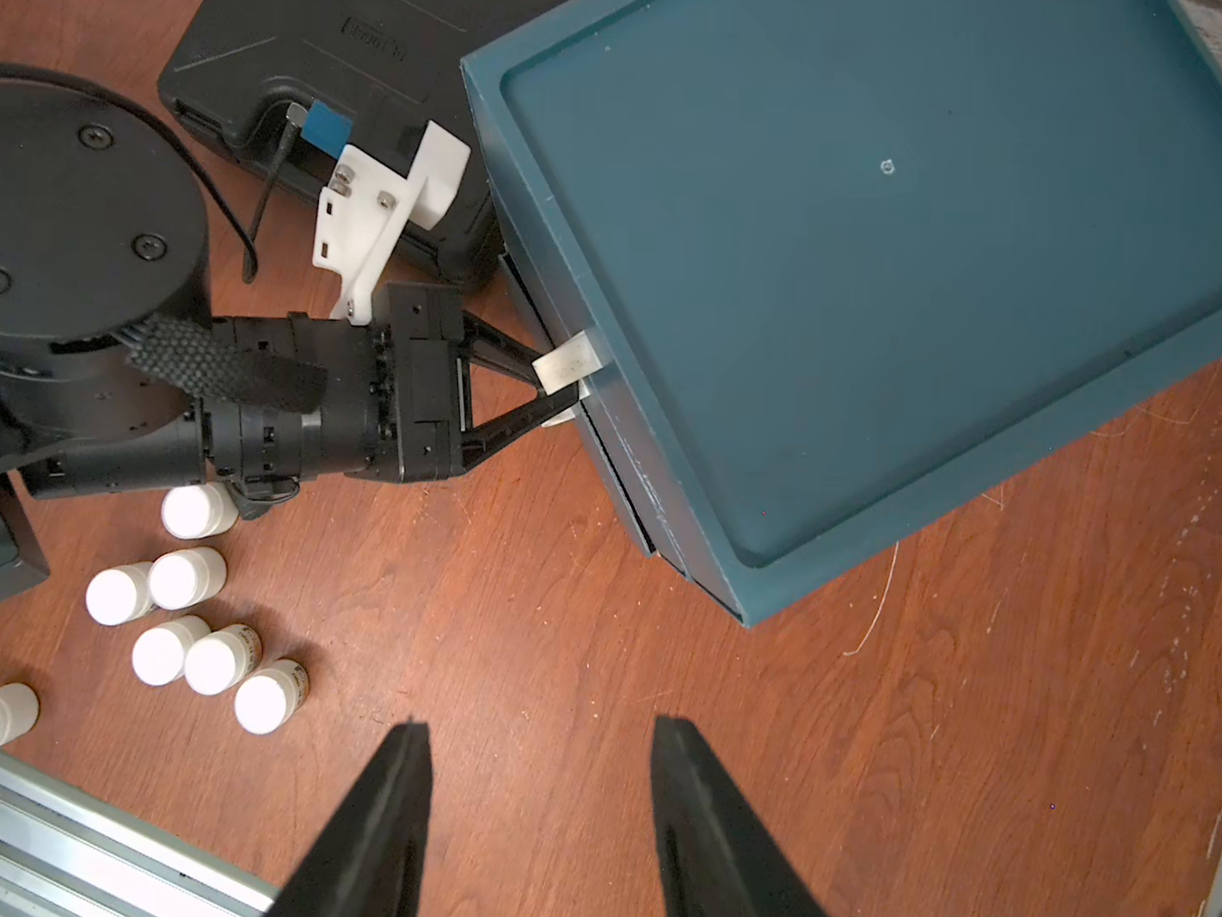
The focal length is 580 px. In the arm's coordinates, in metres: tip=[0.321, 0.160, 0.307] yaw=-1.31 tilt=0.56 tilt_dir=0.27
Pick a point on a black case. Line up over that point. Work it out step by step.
Black case: at (346, 13)
Where the gripper would land: (557, 559)
Gap right in the image ≈ -0.129 m
Gap up in the image ≈ 0.312 m
Image right, in the arm's axes = (cos(yaw), sin(yaw)) = (cos(-1.31), sin(-1.31)) = (0.258, -0.966)
Image up, in the arm's axes = (-sin(yaw), cos(yaw)) = (0.966, 0.258)
Move = gap right × image right + gap up × image up = -0.129 × (0.258, -0.966) + 0.312 × (0.966, 0.258) = (0.268, 0.205) m
New position = tip + move = (0.321, 0.160) + (0.268, 0.205) = (0.589, 0.365) m
Distance to move = √(0.268² + 0.205²) = 0.337 m
Lined up before the move (within 0.02 m)? 0.337 ≥ 0.02, so no
